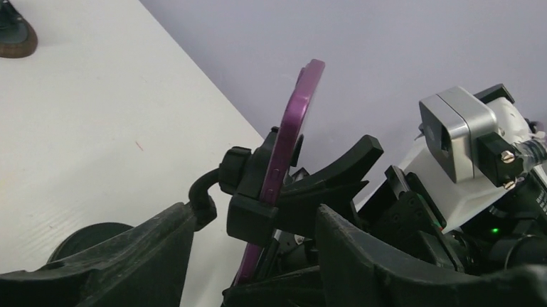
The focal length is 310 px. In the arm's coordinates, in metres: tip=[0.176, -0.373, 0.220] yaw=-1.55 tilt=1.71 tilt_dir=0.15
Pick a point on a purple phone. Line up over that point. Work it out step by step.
Purple phone: at (290, 128)
Spot straight below the gripper: (252, 208)
Gap right in the image ~ -0.017 m, after correcting for the viewing angle (in raw pixels, the point is right of the landing spot)
Gap up in the image ~ 0.003 m
Image right, in the arm's axes = (cos(yaw), sin(yaw)) = (cos(-1.55), sin(-1.55)) = (0.021, -1.000)
Image up, in the arm's axes = (-sin(yaw), cos(yaw)) = (1.000, 0.021)
Move = gap right * image right + gap up * image up = -0.017 * (0.021, -1.000) + 0.003 * (1.000, 0.021) = (0.003, 0.017) m
New position = tip + move = (0.176, -0.373) + (0.003, 0.017) = (0.179, -0.356) m
Distance to move = sqrt(0.003**2 + 0.017**2) = 0.017 m
Lined up before moving (within 0.02 m)? 0.017 < 0.02, so yes
